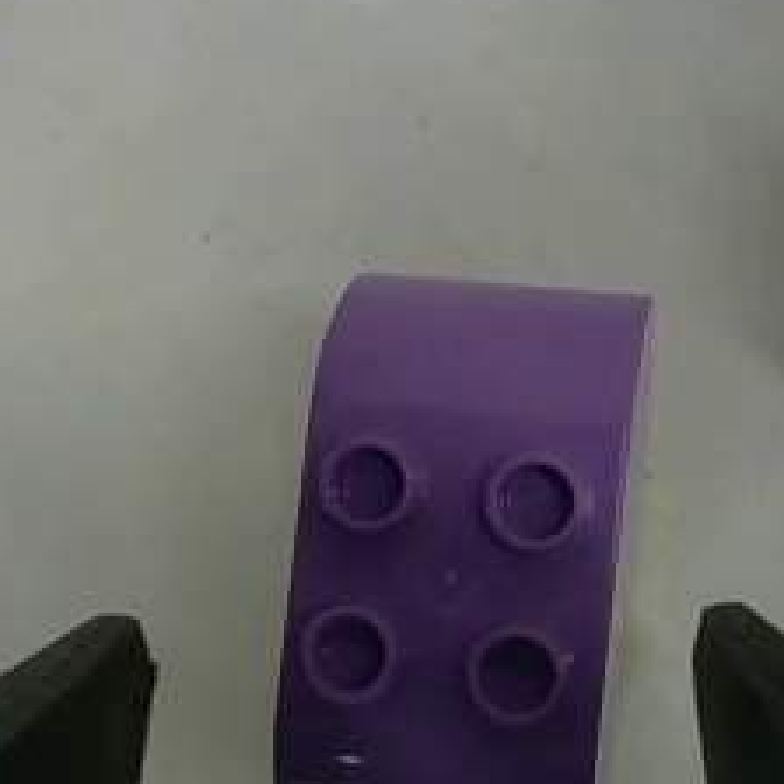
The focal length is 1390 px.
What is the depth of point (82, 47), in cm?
20.3
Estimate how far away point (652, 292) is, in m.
0.188
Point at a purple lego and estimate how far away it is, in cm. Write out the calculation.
Position in the image: (474, 400)
Edge pixels: (296, 553), (613, 590)
Apparent size = sqrt((613 - 296)^2 + (590 - 553)^2) = 319 px
Actual size ≈ 3.0 cm
Depth = focal length * actual size / apparent size = 1390 * 3.0 / 319 = 13.1 cm
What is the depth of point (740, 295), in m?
0.186
